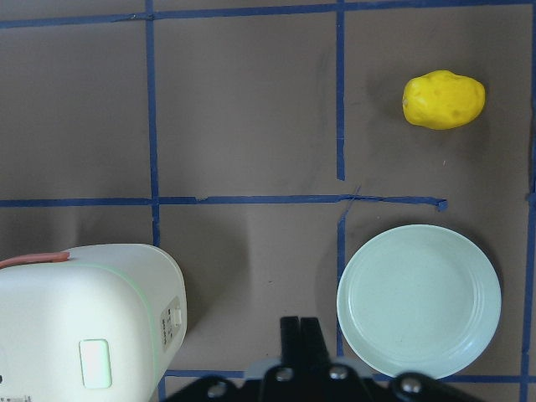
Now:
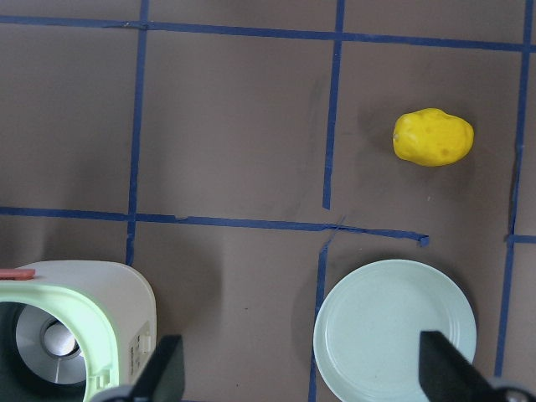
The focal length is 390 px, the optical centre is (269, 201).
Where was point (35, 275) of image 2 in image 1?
[70, 258]
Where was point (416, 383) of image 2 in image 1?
[442, 345]
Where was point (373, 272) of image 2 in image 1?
[391, 239]
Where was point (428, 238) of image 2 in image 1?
[446, 202]
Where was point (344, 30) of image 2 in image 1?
[346, 1]
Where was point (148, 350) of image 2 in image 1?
[180, 323]
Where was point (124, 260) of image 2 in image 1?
[151, 242]
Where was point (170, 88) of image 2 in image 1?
[181, 74]
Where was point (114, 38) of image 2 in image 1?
[124, 31]
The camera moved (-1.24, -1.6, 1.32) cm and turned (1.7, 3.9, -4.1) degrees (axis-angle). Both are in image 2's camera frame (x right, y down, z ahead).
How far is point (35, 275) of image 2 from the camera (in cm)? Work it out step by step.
Same point in image 1: (70, 258)
Lens distortion: small
Corrected for the turn = (70, 258) rotated by (-1.7, -3.9, 4.1) degrees = (30, 256)
Disparity in y = 256 - 275 = -19 px
Pixels from centre = 256 - 201 = 55 px
Depth = (focal length * move down - pixels from centre * move ahead) / disparity = (390 * (-1.6) - 55 * 1.32) / (-19) = (-624 - 72.6) / (-19) = -696.6 / (-19) = 36.7 cm
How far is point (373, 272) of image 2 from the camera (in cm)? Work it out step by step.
Same point in image 1: (391, 239)
Lens distortion: small
Corrected for the turn = (391, 239) rotated by (-1.7, -3.9, 4.1) degrees = (359, 257)
Disparity in y = 257 - 272 = -15 px
Pixels from centre = 257 - 201 = 56 px
Depth = (focal length * move down - pixels from centre * move ahead) / disparity = (390 * (-1.6) - 56 * 1.32) / (-15) = (-624 - 73.92) / (-15) = -697.92 / (-15) = 46.5 cm
